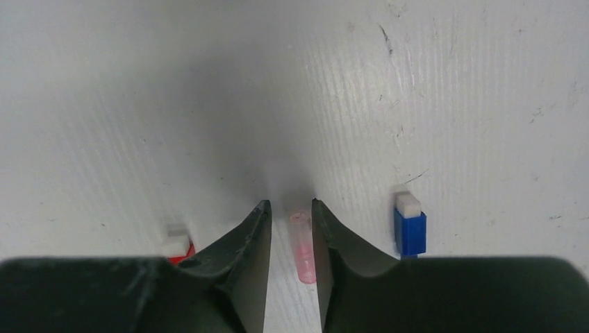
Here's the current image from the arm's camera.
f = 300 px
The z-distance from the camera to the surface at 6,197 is 14.2 cm.
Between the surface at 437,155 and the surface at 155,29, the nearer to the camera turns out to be the surface at 155,29.
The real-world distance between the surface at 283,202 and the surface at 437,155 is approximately 8.1 cm.
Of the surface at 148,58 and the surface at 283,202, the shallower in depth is the surface at 148,58.
